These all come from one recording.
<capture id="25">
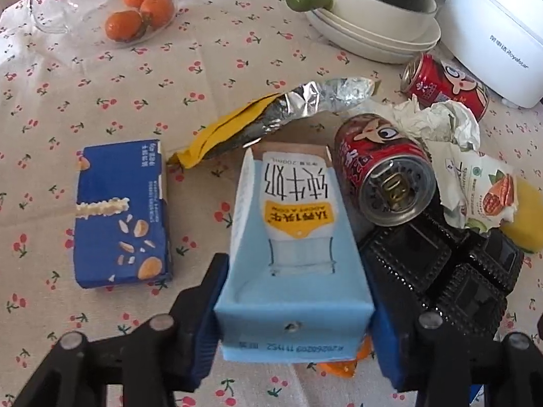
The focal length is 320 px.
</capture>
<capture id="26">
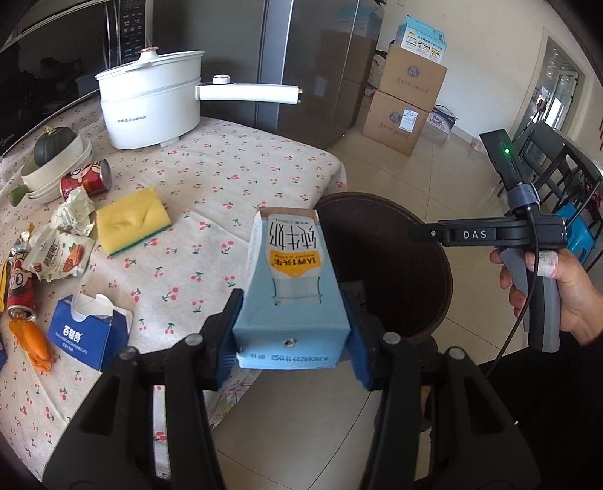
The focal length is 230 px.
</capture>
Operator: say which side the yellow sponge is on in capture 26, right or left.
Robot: left
